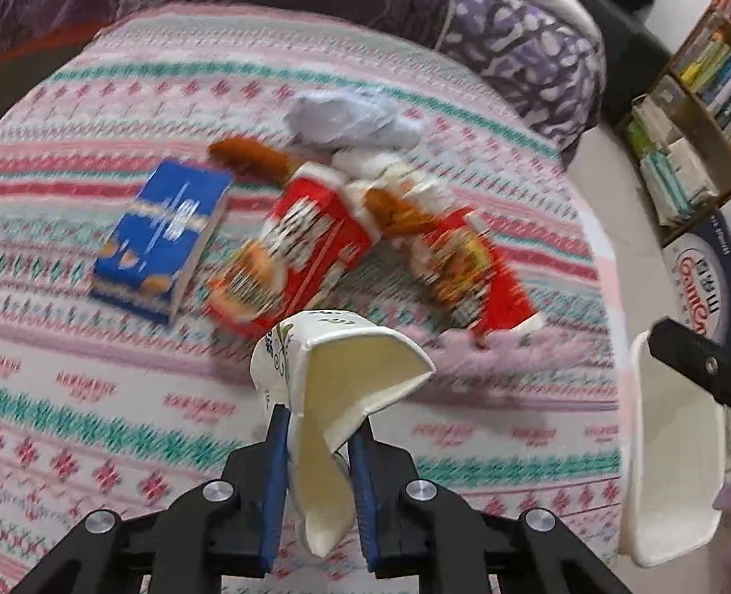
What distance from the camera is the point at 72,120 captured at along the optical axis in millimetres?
245

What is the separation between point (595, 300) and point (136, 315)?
1.158 ft

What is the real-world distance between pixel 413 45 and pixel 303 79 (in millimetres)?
195

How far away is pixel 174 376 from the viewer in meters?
0.192

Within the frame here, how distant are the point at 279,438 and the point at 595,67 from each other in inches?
27.02

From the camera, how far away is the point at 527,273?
28.9 cm

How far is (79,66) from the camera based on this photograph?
0.268 m

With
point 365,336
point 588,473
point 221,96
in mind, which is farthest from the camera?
point 221,96

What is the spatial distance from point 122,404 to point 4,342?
100mm

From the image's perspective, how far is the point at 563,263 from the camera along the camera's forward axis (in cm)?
30.6

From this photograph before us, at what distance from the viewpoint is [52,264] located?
19.5cm

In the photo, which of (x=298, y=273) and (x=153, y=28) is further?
(x=153, y=28)

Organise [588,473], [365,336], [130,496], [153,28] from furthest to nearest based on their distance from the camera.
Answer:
[153,28], [588,473], [130,496], [365,336]

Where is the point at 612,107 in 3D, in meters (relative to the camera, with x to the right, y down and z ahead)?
(0.877, -0.663, 1.029)

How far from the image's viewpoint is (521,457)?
22.6 cm

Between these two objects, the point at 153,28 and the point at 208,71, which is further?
the point at 153,28

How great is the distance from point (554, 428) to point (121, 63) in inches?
19.60

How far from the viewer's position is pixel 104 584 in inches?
1.65

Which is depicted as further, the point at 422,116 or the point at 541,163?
the point at 541,163

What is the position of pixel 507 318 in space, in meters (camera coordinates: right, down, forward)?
(0.085, 0.012, 0.221)

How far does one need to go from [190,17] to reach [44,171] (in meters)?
0.275

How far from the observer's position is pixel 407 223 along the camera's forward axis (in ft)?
0.761

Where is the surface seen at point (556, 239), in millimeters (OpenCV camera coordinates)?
(174, -53, 318)
